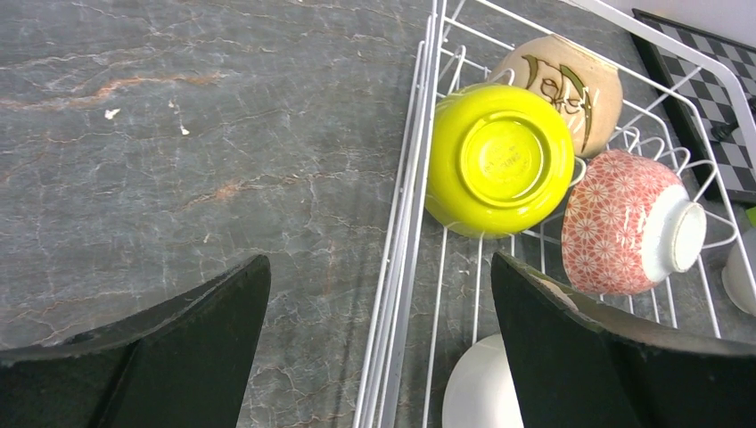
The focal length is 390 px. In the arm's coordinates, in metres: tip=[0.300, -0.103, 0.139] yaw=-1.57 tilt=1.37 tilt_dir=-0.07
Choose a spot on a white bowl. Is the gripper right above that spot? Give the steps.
White bowl: at (481, 406)
Spot straight below the gripper: (319, 325)
Gap right in the image ≈ 0.082 m
Gap up in the image ≈ -0.050 m
Image right, in the arm's axes = (cos(yaw), sin(yaw)) = (cos(-1.57), sin(-1.57)) = (0.001, -1.000)
Image up, in the arm's axes = (-sin(yaw), cos(yaw)) = (1.000, 0.001)
Move = gap right * image right + gap up * image up = 0.082 * (0.001, -1.000) + (-0.050) * (1.000, 0.001) = (-0.050, -0.082) m
Goal = tip + move = (0.300, -0.103) + (-0.050, -0.082) = (0.250, -0.185) m
Length of the move = sqrt((-0.050)^2 + (-0.082)^2) = 0.096 m
Lined up (within 0.02 m)? 0.096 >= 0.02, so no
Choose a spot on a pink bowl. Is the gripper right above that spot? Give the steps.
Pink bowl: at (634, 231)
Spot straight below the gripper: (319, 325)
Gap right in the image ≈ 0.184 m
Gap up in the image ≈ 0.051 m
Image right, in the arm's axes = (cos(yaw), sin(yaw)) = (cos(-1.57), sin(-1.57)) = (0.001, -1.000)
Image up, in the arm's axes = (-sin(yaw), cos(yaw)) = (1.000, 0.001)
Move = gap right * image right + gap up * image up = 0.184 * (0.001, -1.000) + 0.051 * (1.000, 0.001) = (0.051, -0.184) m
Goal = tip + move = (0.300, -0.103) + (0.051, -0.184) = (0.351, -0.287) m
Length of the move = sqrt(0.051^2 + (-0.184)^2) = 0.191 m
Lined up (within 0.02 m)? 0.191 >= 0.02, so no
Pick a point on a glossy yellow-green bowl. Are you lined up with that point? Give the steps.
Glossy yellow-green bowl: at (502, 156)
Spot straight below the gripper: (319, 325)
Gap right in the image ≈ 0.087 m
Gap up in the image ≈ 0.087 m
Image right, in the arm's axes = (cos(yaw), sin(yaw)) = (cos(-1.57), sin(-1.57)) = (0.001, -1.000)
Image up, in the arm's axes = (-sin(yaw), cos(yaw)) = (1.000, 0.001)
Move = gap right * image right + gap up * image up = 0.087 * (0.001, -1.000) + 0.087 * (1.000, 0.001) = (0.087, -0.087) m
Goal = tip + move = (0.300, -0.103) + (0.087, -0.087) = (0.387, -0.190) m
Length of the move = sqrt(0.087^2 + (-0.087)^2) = 0.123 m
Lined up (within 0.02 m)? 0.123 >= 0.02, so no
